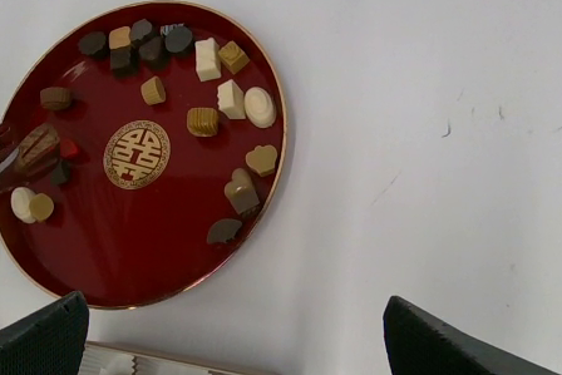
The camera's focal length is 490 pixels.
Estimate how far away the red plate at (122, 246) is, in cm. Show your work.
Actual span: about 29.6 cm
Edge pixels: (122, 307), (162, 3)
Span in the image = sqrt((162 - 122)^2 + (307 - 3)^2) = 307 px
Depth = focal length * actual span / span in the image = 490 * 29.6 / 307 = 47.2 cm
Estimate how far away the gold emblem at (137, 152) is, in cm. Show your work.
Actual span: about 6.9 cm
Edge pixels: (120, 187), (152, 123)
Span in the image = sqrt((152 - 120)^2 + (187 - 123)^2) = 72 px
Depth = focal length * actual span / span in the image = 490 * 6.9 / 72 = 47.0 cm
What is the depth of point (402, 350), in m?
0.133
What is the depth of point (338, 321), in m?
0.388
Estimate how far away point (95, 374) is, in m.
0.418
